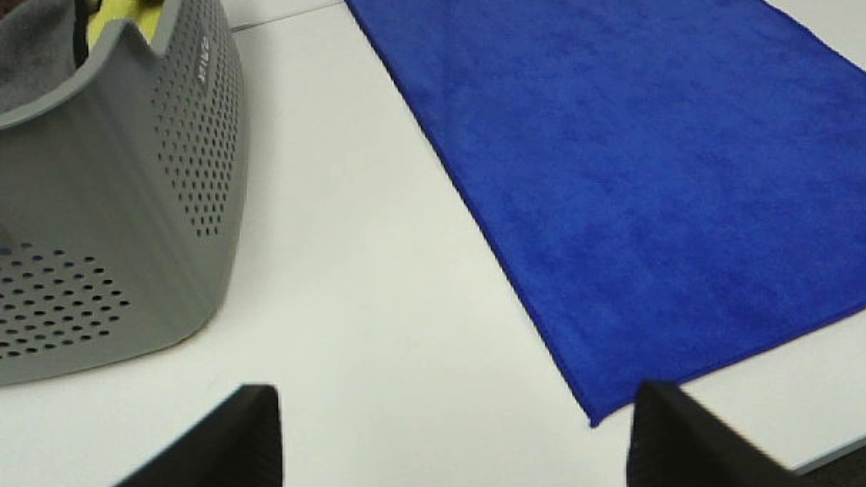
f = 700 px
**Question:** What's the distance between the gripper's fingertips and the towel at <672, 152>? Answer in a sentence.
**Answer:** The towel at <672, 152> sits 17.3 inches from the gripper's fingertips.

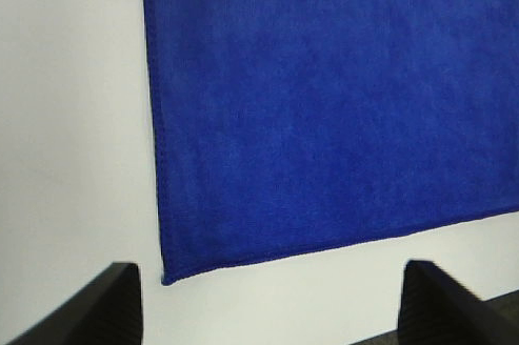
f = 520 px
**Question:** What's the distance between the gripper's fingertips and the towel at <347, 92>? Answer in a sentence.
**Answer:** The towel at <347, 92> sits 8.6 inches from the gripper's fingertips.

